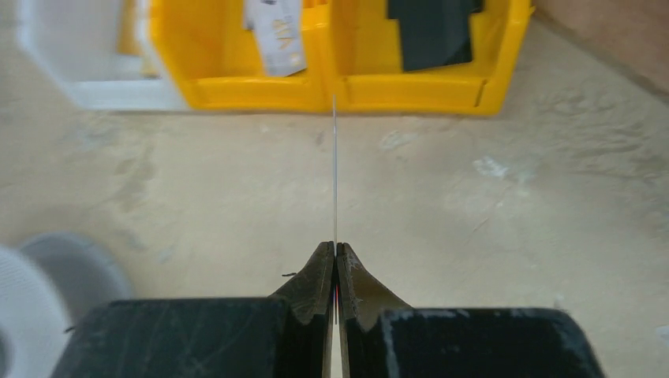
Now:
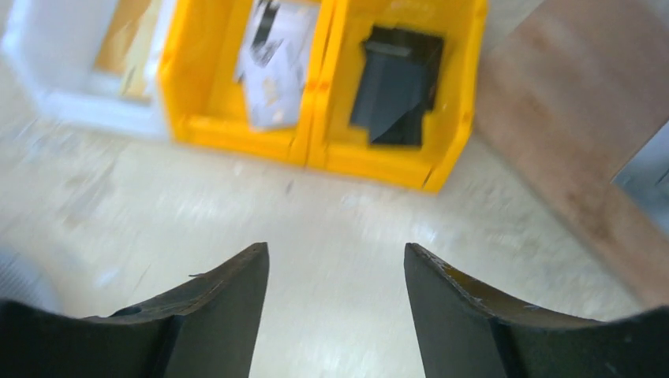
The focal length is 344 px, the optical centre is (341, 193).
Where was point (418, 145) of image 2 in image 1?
[469, 57]
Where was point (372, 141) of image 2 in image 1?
[408, 64]
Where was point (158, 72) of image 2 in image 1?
[149, 30]
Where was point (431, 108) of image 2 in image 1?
[479, 6]
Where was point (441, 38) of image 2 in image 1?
out of view
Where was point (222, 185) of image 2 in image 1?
[251, 147]
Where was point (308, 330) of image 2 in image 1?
hidden
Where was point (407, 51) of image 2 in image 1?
out of view
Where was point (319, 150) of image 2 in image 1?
[337, 81]
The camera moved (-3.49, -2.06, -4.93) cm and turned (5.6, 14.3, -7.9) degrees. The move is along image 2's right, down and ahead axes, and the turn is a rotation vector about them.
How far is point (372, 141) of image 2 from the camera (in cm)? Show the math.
In image 1: (408, 64)
Lens distortion: small
Without the rotation = (408, 64) rotated by (-5.6, -14.3, 7.9) degrees = (335, 108)
Shift in x = 335 - 372 = -37 px
Pixels from centre = 335 - 341 = -6 px
Depth = (focal length * move right - pixels from centre * move ahead) / shift = (344 * (-3.49) - (-6) * (-4.93)) / (-37) = (-1200.56 - 29.58) / (-37) = -1230.14 / (-37) = 33.2 cm
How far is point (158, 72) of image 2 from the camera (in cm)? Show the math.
In image 1: (149, 30)
Lens distortion: small
Without the rotation = (149, 30) rotated by (-5.6, -14.3, 7.9) degrees = (57, 10)
Shift in x = 57 - 158 = -101 px
Pixels from centre = 57 - 341 = -284 px
Depth = (focal length * move right - pixels from centre * move ahead) / shift = (344 * (-3.49) - (-284) * (-4.93)) / (-101) = (-1200.56 - 1400.12) / (-101) = -2600.68 / (-101) = 25.7 cm
